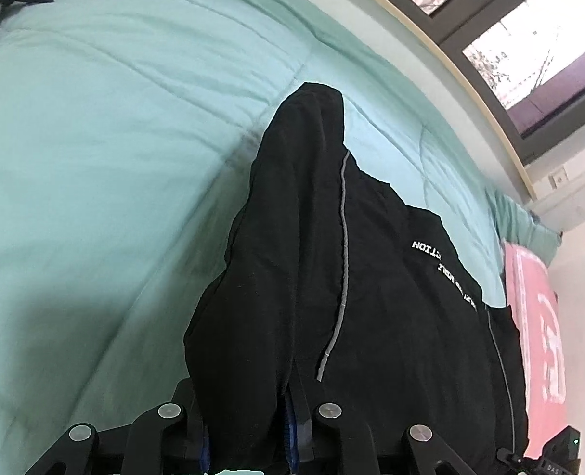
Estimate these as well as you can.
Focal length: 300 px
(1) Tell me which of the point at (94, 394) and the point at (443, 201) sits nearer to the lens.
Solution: The point at (94, 394).
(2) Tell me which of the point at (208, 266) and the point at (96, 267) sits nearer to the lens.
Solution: The point at (96, 267).
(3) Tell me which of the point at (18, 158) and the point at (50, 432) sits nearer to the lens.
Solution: The point at (50, 432).
